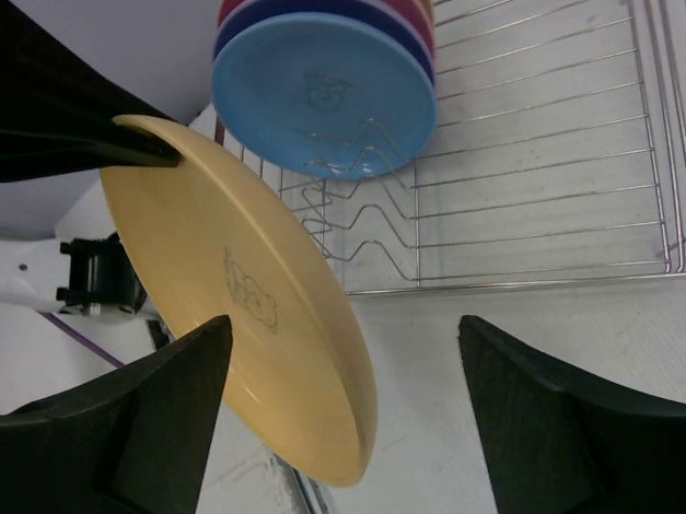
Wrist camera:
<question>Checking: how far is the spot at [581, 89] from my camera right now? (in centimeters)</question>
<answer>37.9 centimetres.</answer>
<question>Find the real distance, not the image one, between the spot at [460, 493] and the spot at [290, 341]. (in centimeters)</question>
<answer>24.6 centimetres.</answer>
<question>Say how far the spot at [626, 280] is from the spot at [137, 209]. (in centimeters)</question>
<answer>36.0 centimetres.</answer>
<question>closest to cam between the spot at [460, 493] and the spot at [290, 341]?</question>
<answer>The spot at [290, 341].</answer>
